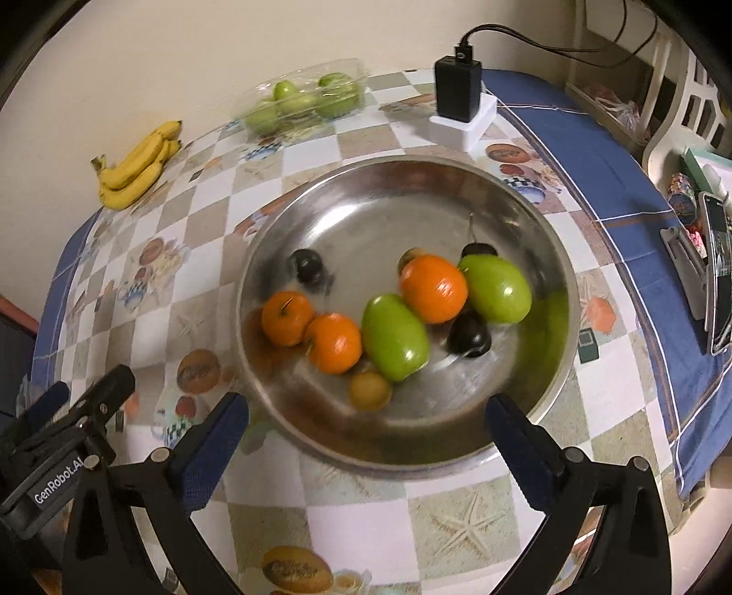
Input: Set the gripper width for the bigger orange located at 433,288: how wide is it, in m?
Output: 0.040 meters
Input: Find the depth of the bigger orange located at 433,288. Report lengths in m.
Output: 0.147 meters
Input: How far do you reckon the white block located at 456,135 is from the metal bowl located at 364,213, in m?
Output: 0.136 meters
